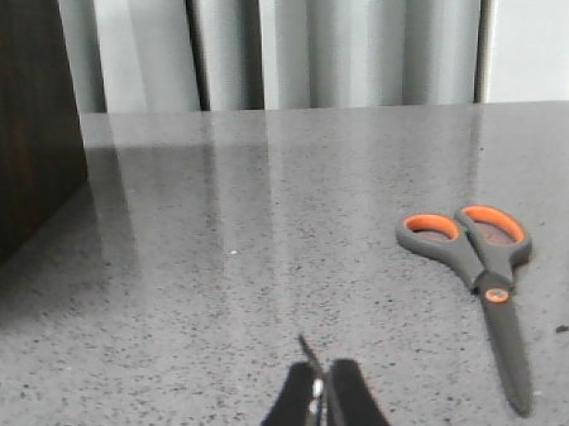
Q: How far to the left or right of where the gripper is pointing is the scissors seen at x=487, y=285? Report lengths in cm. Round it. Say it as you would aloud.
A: right eight centimetres
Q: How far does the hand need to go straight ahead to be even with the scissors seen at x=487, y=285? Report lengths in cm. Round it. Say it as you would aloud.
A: nineteen centimetres
